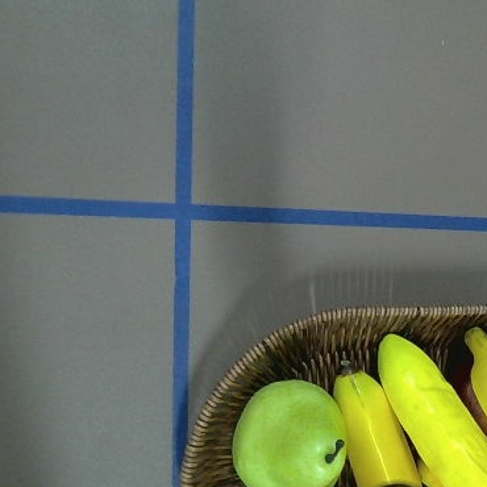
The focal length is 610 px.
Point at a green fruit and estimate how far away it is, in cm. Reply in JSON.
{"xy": [290, 437], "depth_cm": 35.4}
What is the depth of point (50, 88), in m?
0.360
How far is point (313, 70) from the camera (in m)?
0.401
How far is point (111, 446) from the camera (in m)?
0.394
